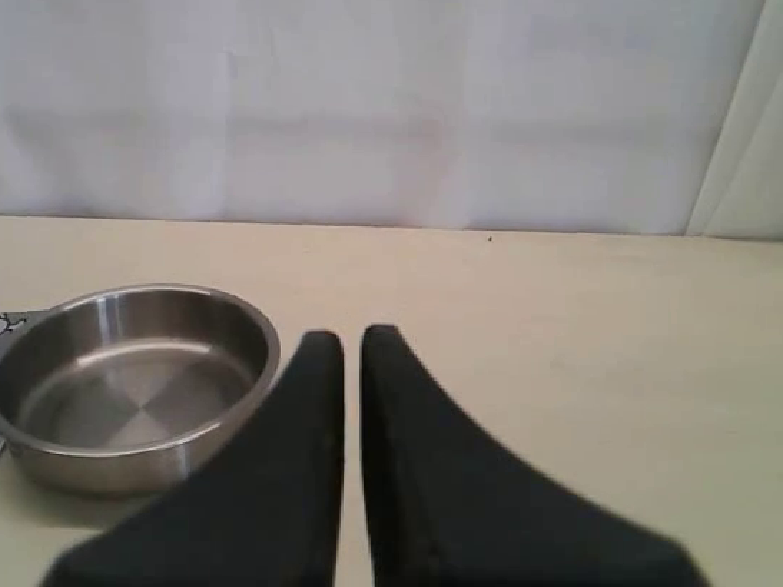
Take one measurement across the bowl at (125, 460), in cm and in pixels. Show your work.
Real span ≈ 17.4 cm
Opposite edges: (17, 462), (245, 301)
Span in the image = √((245 − 17)² + (462 − 301)²) = 279 px
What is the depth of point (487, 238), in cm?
72.4
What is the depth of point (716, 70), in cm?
64.5
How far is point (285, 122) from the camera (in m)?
0.686
